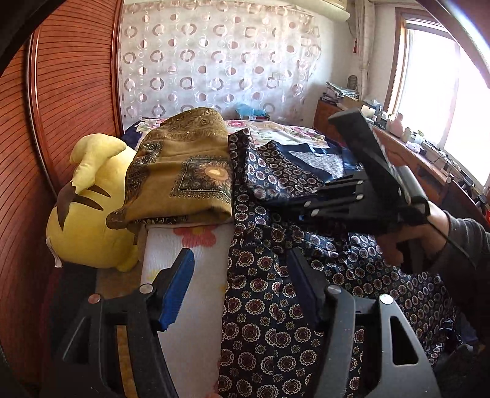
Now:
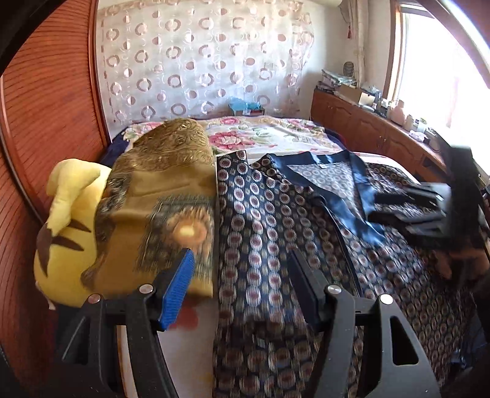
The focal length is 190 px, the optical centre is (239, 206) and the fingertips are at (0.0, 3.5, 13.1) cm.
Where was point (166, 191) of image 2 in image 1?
[194, 153]
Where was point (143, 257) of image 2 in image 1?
[179, 186]
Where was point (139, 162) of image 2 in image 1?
[169, 135]
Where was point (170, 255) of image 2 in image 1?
[202, 184]
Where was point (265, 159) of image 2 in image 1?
[271, 144]
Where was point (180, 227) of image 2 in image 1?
[209, 169]
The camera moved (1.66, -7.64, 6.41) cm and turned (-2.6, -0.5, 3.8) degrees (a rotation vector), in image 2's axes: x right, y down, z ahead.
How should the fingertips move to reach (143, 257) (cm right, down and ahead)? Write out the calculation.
Match in image 1: (179, 186)
Lens distortion: too large to triangulate
Depth ≈ 15.9 cm
Right of the camera ≈ -9.1 cm
Down from the camera ≈ 4.8 cm
From the fingertips = (right, down, depth) - fingertips = (-9.1, 4.8, 15.9) - (0.0, 3.5, 13.1) = (-9.1, 1.3, 2.8) cm
Between the fingers? no
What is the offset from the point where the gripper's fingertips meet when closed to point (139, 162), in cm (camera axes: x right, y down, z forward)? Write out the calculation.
Match in image 1: (169, 135)
Lens distortion: too large to triangulate
Depth ≈ 27.0 cm
Right of the camera ≈ -16.2 cm
Down from the camera ≈ -7.0 cm
From the fingertips = (right, down, depth) - fingertips = (-16.2, -7.0, 27.0) - (0.0, 3.5, 13.1) = (-16.2, -10.5, 13.9) cm
Between the fingers? no
